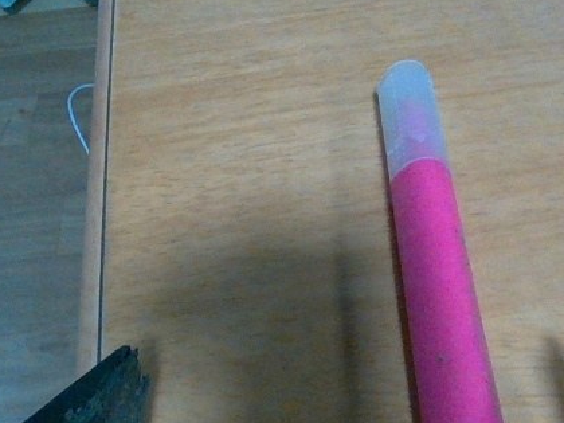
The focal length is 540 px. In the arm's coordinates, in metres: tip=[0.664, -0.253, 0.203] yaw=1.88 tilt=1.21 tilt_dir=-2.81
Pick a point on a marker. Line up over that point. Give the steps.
Marker: at (447, 361)
Where the gripper would land: (348, 411)
Offset right in the picture: about 0.019 m
Offset up in the picture: about 0.003 m
Picture right, in the arm's axes = (cos(yaw), sin(yaw)) = (cos(1.88), sin(1.88)) = (-0.304, 0.953)
Picture up, in the arm's axes = (-sin(yaw), cos(yaw)) = (-0.953, -0.304)
Move = offset right * picture right + offset up * picture up = 0.019 * (-0.304, 0.953) + 0.003 * (-0.953, -0.304) = (-0.009, 0.017) m
Goal = tip + move = (0.664, -0.253) + (-0.009, 0.017) = (0.655, -0.236) m
Distance to move = sqrt((-0.009)^2 + 0.017^2) = 0.019 m
Lined up to begin with (within 0.02 m)? 0.019 < 0.02, so yes
